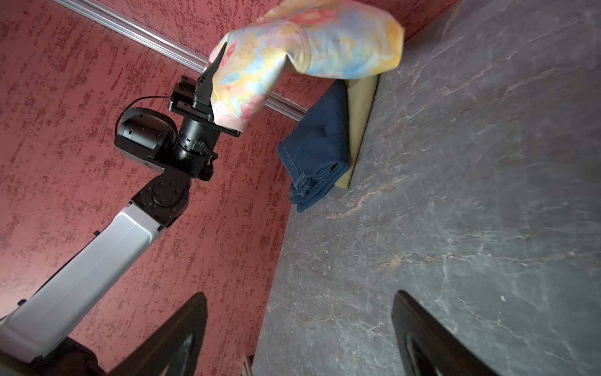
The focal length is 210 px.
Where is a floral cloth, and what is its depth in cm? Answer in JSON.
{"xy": [322, 38], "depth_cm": 21.0}
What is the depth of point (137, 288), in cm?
52.6
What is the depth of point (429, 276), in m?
0.23
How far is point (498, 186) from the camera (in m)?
0.20
